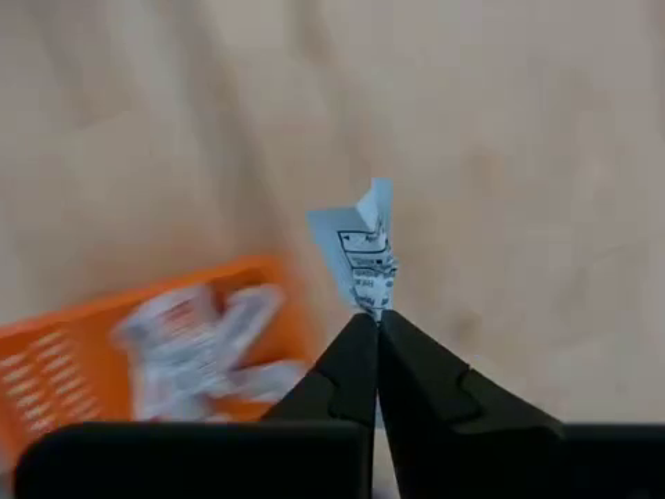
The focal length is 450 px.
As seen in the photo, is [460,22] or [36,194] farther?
[36,194]

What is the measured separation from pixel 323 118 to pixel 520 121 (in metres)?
0.092

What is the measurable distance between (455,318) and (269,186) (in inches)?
4.60

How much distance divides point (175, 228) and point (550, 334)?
0.202 metres

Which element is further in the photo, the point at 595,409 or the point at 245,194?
the point at 595,409

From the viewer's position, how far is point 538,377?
24.4 cm

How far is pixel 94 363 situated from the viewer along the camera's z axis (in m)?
0.244

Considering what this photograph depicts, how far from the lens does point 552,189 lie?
219 mm

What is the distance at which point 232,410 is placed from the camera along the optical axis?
24.2 centimetres

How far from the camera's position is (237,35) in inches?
8.04

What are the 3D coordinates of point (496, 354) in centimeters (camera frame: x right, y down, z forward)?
(8.7, 5.6, 24.1)

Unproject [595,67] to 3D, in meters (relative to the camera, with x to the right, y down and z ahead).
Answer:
(0.119, -0.083, 0.204)

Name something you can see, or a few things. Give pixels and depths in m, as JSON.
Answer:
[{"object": "white-and-blue sachet", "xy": [363, 252], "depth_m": 0.109}, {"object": "orange tray", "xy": [36, 374], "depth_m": 0.222}]

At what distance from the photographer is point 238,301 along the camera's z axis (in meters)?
0.230

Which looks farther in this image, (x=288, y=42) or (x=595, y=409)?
(x=595, y=409)

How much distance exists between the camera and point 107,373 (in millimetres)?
245

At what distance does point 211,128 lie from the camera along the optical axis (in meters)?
0.215

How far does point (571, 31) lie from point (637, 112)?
0.049 meters
